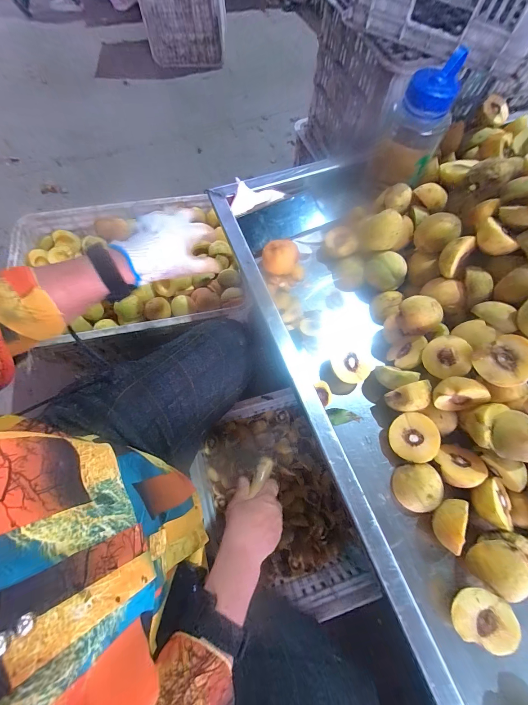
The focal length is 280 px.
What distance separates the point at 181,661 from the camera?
0.245 m

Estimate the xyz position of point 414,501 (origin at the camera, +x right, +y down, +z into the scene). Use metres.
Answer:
(0.190, 0.188, 0.358)

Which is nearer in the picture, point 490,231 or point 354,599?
point 490,231

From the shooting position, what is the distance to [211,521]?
0.486 m

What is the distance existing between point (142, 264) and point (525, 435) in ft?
1.577

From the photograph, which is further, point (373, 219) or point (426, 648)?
point (373, 219)

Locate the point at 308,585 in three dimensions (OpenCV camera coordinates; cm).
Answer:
(8.0, 42.1, 51.4)

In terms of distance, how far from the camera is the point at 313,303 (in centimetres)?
48.7

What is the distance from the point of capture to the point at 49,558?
186 mm

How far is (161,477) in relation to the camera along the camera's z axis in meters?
0.357

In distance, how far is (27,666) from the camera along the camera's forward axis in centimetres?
14.9

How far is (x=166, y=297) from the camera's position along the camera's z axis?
2.108 ft

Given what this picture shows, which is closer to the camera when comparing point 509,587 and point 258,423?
point 509,587

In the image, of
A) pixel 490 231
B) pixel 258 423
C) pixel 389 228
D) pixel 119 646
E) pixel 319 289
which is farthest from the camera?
pixel 258 423

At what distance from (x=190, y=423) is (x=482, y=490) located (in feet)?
1.292

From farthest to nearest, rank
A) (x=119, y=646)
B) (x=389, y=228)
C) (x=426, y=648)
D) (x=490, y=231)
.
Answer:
(x=389, y=228) > (x=490, y=231) > (x=426, y=648) > (x=119, y=646)

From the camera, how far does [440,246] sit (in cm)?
43.2

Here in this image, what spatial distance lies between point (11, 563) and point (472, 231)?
1.918 feet

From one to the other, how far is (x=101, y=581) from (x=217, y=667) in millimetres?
146

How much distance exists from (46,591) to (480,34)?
0.882 m

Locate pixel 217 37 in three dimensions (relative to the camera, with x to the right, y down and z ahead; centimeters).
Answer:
(-24.9, -168.6, 152.1)

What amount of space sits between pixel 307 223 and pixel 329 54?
0.477 m

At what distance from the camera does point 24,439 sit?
0.195m
